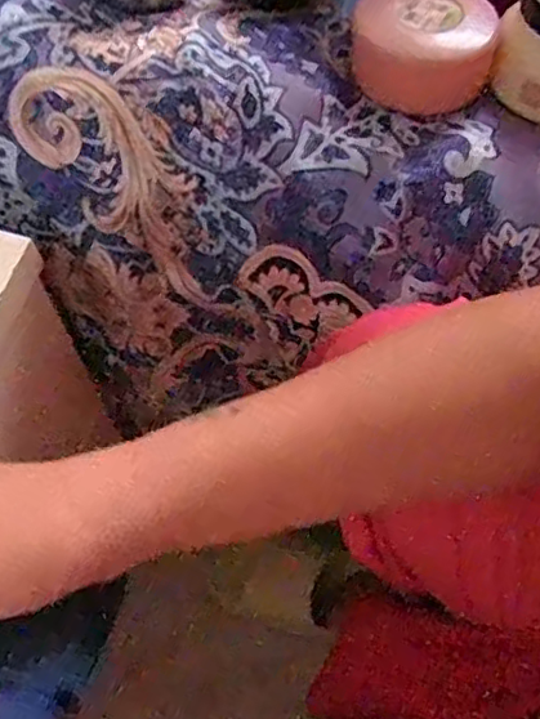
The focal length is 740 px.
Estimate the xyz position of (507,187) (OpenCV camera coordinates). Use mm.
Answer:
(137, -99, 418)

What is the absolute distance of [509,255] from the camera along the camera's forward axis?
0.418m

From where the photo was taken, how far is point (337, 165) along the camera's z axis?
0.426 meters

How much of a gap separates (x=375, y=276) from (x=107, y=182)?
0.547ft

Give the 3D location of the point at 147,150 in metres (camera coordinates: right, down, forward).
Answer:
(-0.069, -0.119, 0.431)

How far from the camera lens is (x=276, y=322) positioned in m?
0.476

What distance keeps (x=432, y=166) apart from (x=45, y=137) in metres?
0.222

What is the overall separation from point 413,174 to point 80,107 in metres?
0.192

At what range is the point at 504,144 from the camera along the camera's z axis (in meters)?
0.425

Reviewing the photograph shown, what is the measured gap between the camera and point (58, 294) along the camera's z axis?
1.642 ft

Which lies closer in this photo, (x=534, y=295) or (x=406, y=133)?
(x=534, y=295)

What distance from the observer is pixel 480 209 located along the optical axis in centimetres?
41.8

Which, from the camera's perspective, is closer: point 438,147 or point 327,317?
point 438,147

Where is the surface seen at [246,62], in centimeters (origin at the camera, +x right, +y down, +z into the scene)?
(-1.2, -17.2, 43.3)

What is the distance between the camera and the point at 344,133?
0.432 m

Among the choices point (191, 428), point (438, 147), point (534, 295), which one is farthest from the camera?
point (438, 147)

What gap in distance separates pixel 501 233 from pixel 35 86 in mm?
277

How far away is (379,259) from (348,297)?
0.032 m

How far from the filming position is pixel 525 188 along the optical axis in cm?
42.0

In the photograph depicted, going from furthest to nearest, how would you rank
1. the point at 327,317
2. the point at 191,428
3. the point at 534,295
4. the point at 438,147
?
1. the point at 327,317
2. the point at 438,147
3. the point at 534,295
4. the point at 191,428

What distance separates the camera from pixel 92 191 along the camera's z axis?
1.459 ft

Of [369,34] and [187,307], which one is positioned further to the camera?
[187,307]

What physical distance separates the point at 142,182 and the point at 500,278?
217mm
